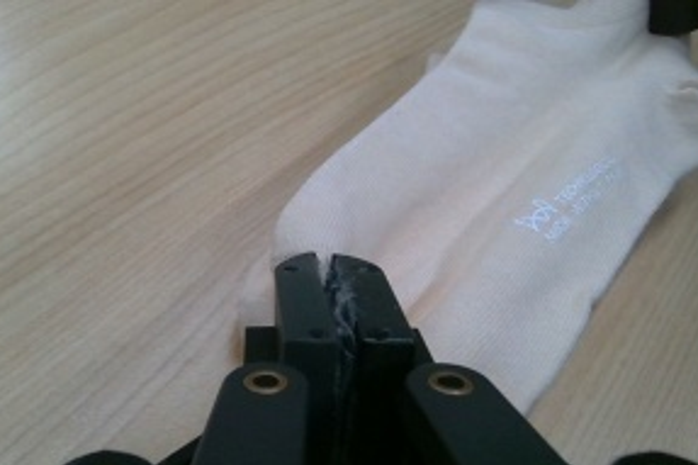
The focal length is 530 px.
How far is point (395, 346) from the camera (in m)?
0.081
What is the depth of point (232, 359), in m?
0.135
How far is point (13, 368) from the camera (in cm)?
12.4
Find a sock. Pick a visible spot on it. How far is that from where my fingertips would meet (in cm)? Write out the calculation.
Where the fingertips would meet: pixel (317, 327), depth ~ 11.4 cm
Sock: pixel (497, 188), depth ~ 15.7 cm
Forward = object depth - fingertip depth = 15.7 - 11.4 = 4.3 cm
Right of the fingertips ~ 5.7 cm
Down from the fingertips ~ -3.8 cm
Distance = sqrt(forward**2 + right**2 + down**2) = sqrt(4.3**2 + 5.7**2 + (-3.8)**2) = 8.1 cm
